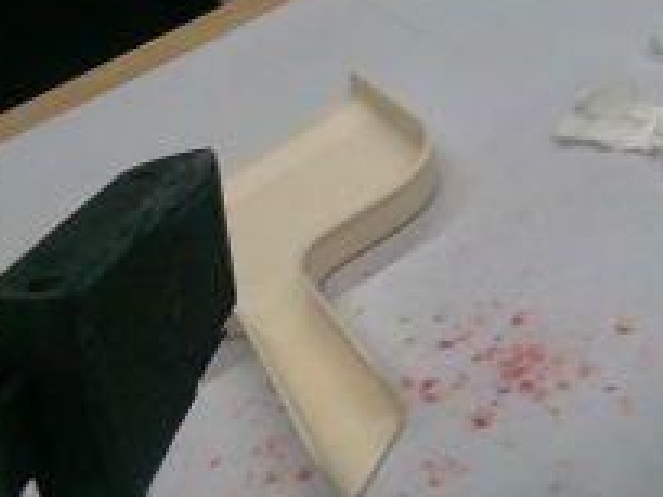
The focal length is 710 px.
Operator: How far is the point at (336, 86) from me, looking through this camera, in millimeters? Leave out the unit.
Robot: 363
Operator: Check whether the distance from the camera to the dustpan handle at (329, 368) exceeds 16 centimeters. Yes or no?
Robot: yes
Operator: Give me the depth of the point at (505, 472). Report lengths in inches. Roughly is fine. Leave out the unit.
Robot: 7
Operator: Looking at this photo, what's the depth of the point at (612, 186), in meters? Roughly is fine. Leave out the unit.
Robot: 0.24
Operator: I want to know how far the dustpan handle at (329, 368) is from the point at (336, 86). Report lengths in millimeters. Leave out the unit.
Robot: 181
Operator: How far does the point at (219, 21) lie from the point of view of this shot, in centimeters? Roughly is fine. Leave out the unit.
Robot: 52
